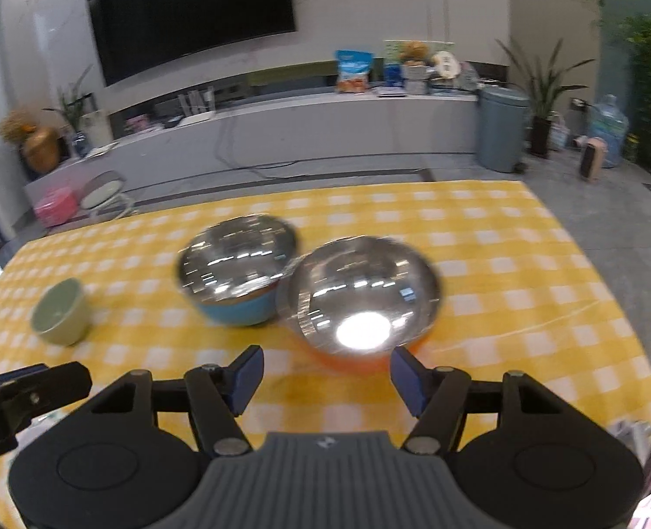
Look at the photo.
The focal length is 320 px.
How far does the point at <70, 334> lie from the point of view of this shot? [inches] approximately 12 inches
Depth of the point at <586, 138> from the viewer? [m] approximately 1.50 metres
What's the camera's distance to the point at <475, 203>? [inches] approximately 17 inches
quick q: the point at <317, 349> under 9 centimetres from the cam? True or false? false
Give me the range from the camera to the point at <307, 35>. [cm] approximately 139 centimetres
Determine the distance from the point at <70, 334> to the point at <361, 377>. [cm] approximately 33 centimetres
